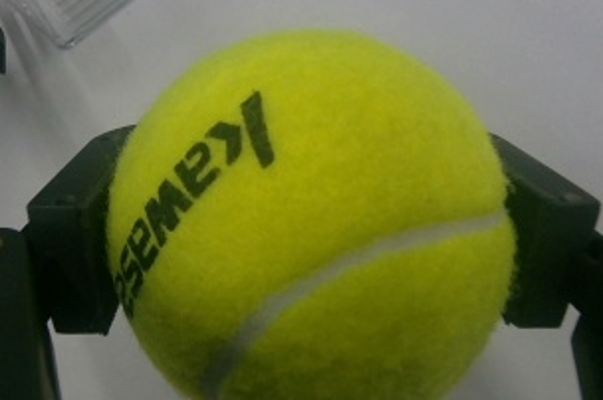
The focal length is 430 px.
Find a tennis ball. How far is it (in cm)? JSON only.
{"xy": [310, 228], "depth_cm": 5.4}
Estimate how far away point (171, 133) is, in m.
0.063
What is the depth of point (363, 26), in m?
0.195
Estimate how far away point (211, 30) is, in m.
0.222
